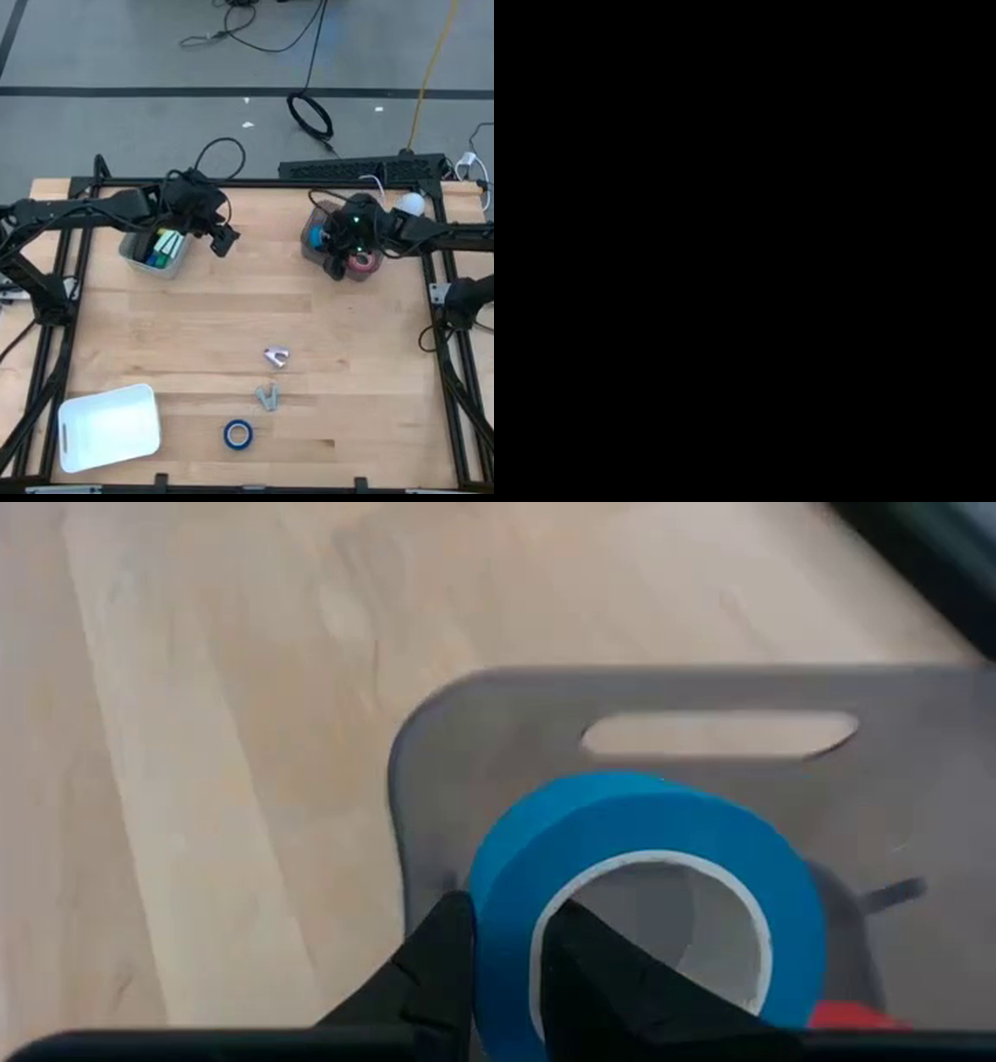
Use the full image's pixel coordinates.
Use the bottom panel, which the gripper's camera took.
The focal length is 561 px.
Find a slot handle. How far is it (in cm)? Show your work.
Position in the image: (720, 733)
Opposite edges: (583, 735), (851, 735)
Span in the image = 851 - 583 = 268 px
Real span: about 9.2 cm
Distance from the camera = focal length * real span / span in the image = 561 * 9.2 / 268 = 19.3 cm
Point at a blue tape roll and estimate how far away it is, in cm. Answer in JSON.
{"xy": [650, 901], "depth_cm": 11.0}
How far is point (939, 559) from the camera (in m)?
0.201
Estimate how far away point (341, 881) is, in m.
0.184
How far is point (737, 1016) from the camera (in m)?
0.060
